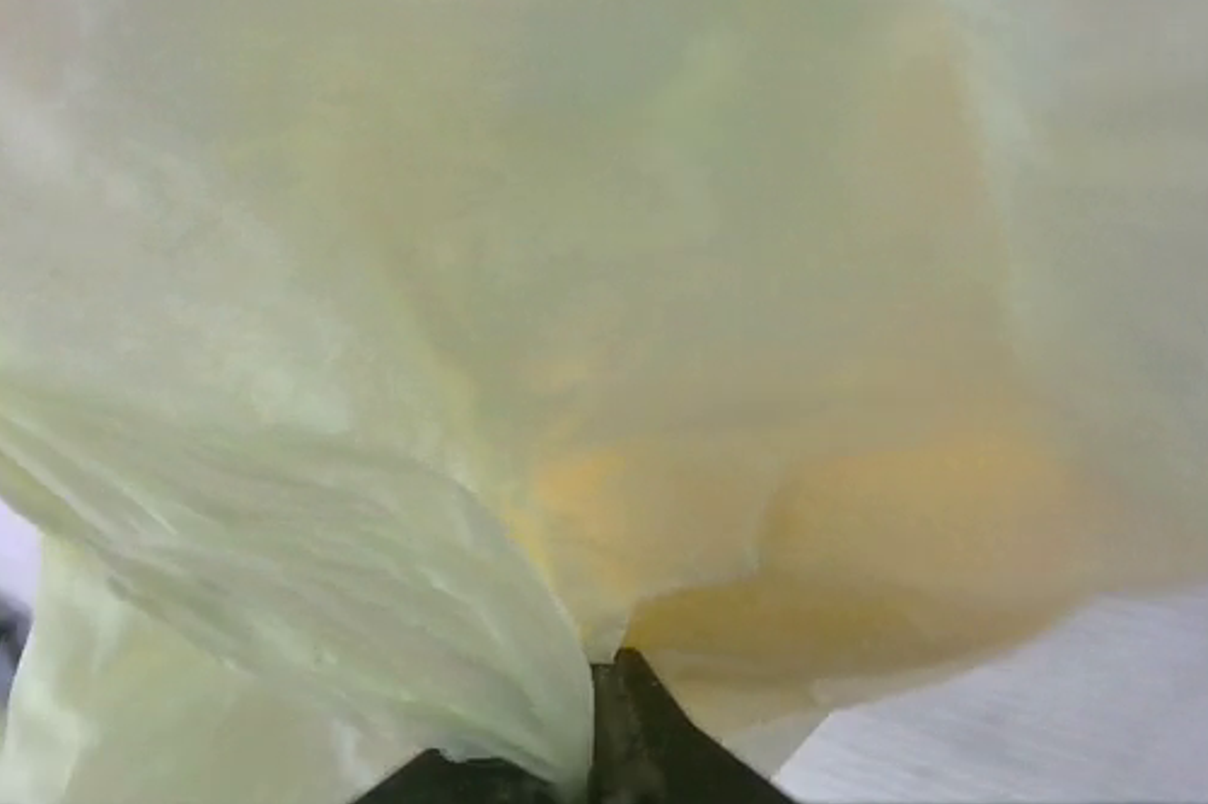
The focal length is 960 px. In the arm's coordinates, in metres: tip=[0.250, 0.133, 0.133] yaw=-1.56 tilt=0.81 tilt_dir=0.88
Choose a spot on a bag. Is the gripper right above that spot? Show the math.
Bag: at (1025, 389)
Where the gripper would land: (884, 460)
Gap right in the picture ≈ 0.026 m
Gap up in the picture ≈ 0.019 m
Picture right, in the arm's axes = (cos(yaw), sin(yaw)) = (cos(-1.56), sin(-1.56)) = (0.011, -1.000)
Picture up, in the arm's axes = (-sin(yaw), cos(yaw)) = (1.000, 0.011)
Move = gap right · picture right + gap up · picture up = 0.026 · (0.011, -1.000) + 0.019 · (1.000, 0.011) = (0.019, -0.026) m
Target = tip + move = (0.250, 0.133) + (0.019, -0.026) = (0.269, 0.107) m
Length of the move = √(0.019² + (-0.026)²) = 0.032 m
Lined up (within 0.02 m)? 0.032 ≥ 0.02, so no
